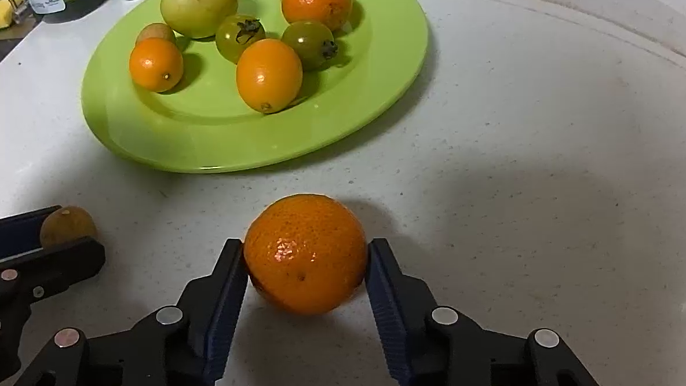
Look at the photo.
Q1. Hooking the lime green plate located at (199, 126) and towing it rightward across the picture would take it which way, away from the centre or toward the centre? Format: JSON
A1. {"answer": "toward the centre"}

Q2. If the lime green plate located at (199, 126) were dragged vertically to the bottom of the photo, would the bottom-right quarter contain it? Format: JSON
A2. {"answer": "no"}

